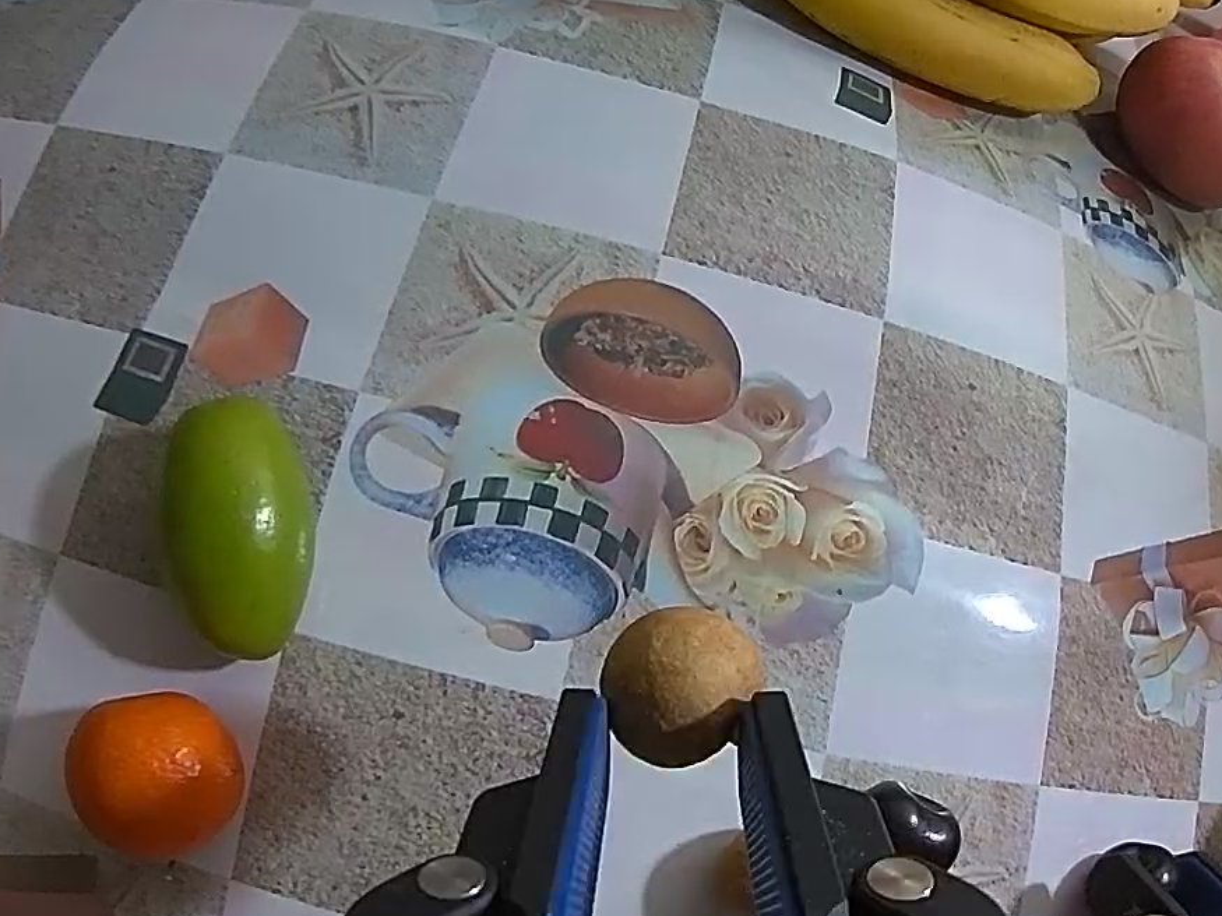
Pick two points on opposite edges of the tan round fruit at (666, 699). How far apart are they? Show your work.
Real size ≈ 2.5 cm
Endpoints: (633, 752), (720, 615)
Apparent size = √((720 − 633)² + (752 − 615)²) = 162 px
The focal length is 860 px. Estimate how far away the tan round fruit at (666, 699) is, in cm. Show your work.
Distance from the camera = focal length × real size ÷ apparent size = 860 × 2.5 ÷ 162 = 13.3 cm
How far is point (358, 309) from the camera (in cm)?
20.8
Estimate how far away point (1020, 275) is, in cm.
25.4
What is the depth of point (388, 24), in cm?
23.5
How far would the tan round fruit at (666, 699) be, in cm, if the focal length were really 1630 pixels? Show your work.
Distance from the camera = focal length × real size ÷ apparent size = 1630 × 2.5 ÷ 162 = 25.2 cm
